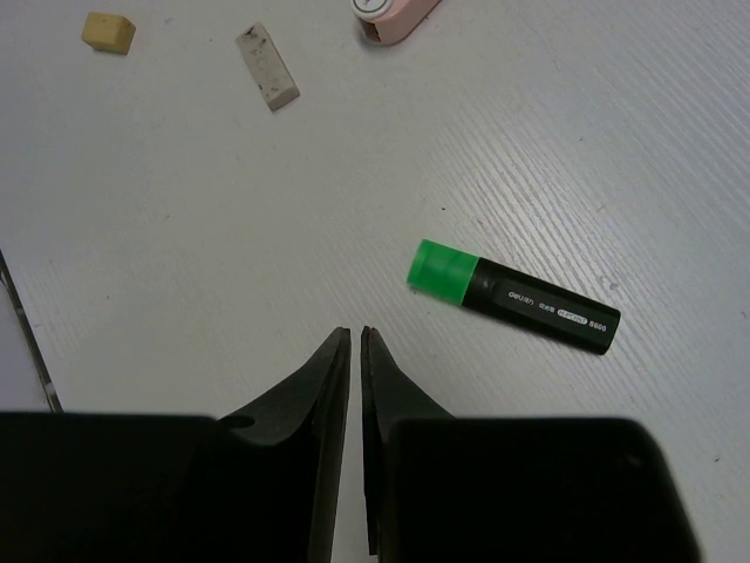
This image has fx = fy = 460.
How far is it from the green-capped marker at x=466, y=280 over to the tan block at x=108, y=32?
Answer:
31.2 centimeters
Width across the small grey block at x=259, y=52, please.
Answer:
2.1 centimeters
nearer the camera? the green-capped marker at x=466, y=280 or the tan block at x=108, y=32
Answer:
the green-capped marker
